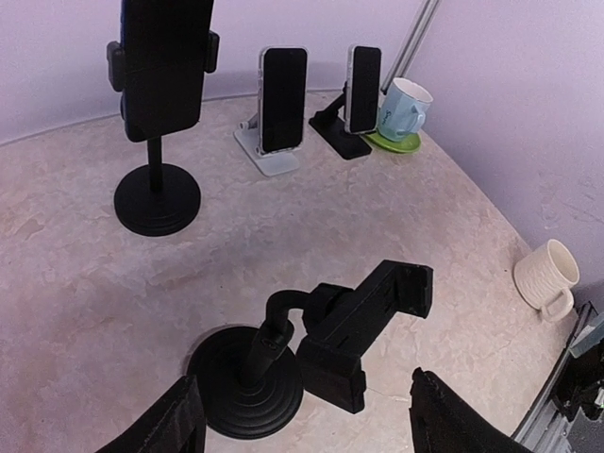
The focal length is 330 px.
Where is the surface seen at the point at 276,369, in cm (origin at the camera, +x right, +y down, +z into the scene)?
(-2.5, 13.4, 29.4)

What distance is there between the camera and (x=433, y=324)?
0.396m

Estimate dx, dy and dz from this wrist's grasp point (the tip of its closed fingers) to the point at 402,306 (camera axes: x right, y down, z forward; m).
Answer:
(0.047, -0.012, 0.059)

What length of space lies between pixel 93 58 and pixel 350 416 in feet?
1.954

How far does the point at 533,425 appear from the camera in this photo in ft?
1.075

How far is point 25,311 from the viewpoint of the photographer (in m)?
0.258

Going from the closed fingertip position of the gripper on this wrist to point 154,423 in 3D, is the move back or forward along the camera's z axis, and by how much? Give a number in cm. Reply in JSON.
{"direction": "back", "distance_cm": 3.0}

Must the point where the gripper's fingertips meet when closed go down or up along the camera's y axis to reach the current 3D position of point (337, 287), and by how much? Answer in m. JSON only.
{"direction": "up", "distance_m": 0.025}

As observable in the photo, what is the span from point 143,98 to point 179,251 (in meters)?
0.185

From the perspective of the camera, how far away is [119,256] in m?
0.336

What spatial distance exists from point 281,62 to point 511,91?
1.698 ft

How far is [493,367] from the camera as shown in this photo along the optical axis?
14.77 inches

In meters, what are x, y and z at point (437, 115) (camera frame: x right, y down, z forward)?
(0.337, -0.279, 0.760)

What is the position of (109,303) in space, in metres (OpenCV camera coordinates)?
(-0.200, 0.079, 0.300)

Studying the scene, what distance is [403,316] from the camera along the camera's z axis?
0.392m

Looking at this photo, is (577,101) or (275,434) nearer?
(275,434)

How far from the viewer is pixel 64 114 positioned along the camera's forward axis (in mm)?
436

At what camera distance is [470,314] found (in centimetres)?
42.2

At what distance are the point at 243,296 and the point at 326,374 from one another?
0.846 feet

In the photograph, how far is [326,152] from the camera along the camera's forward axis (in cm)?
55.4

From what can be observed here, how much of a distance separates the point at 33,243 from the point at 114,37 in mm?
323

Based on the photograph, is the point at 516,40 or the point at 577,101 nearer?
the point at 577,101

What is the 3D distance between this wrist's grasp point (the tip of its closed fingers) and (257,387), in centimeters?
20.9

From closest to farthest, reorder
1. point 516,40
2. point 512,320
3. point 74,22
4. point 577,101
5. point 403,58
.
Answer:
point 74,22 < point 512,320 < point 577,101 < point 516,40 < point 403,58

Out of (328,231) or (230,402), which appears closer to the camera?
(230,402)

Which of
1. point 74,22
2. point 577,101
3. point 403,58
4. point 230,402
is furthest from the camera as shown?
point 403,58

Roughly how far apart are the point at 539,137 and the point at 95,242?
797 millimetres
